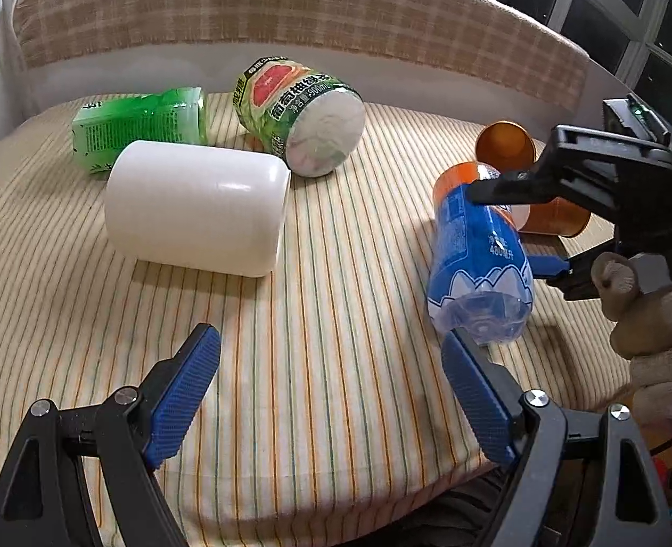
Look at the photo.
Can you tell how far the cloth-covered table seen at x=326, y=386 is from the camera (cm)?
16.9 cm

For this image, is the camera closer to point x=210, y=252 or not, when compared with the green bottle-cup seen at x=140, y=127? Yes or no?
Yes

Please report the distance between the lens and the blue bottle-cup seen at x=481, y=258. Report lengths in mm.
164 mm

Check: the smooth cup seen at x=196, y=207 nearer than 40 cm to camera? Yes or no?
Yes

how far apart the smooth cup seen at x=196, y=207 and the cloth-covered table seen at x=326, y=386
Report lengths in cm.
11.4 cm

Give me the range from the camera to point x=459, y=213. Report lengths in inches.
7.6 in

